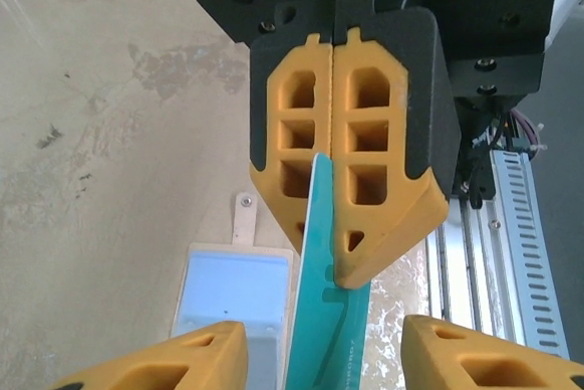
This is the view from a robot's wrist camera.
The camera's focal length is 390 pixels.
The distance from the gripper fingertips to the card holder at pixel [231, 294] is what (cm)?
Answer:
about 29.4 centimetres
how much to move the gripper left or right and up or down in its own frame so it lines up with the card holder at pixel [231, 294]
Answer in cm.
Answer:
left by 8.3 centimetres / down by 17.7 centimetres
